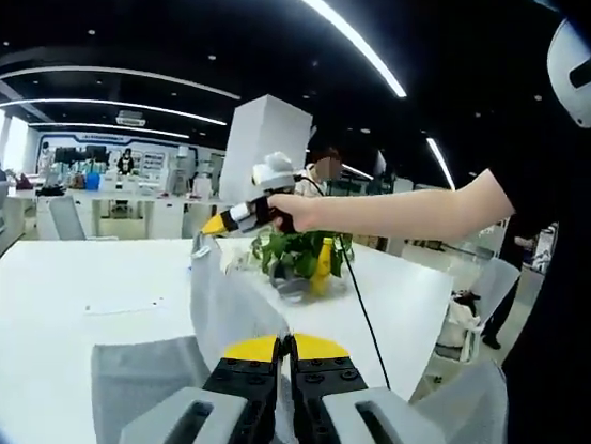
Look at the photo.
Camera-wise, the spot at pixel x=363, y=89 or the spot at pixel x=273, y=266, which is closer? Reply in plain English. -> It looks like the spot at pixel x=273, y=266 is nearer.
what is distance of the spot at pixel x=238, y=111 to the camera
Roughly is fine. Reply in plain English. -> Roughly 386 cm.
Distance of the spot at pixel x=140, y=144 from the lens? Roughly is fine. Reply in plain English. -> I'd say 473 cm.
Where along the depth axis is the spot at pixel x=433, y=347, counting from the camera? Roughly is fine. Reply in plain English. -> I'd estimate 50 cm.
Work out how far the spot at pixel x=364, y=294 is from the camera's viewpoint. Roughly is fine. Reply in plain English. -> 84 cm.
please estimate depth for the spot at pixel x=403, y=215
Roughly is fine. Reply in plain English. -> Depth: 30 cm.
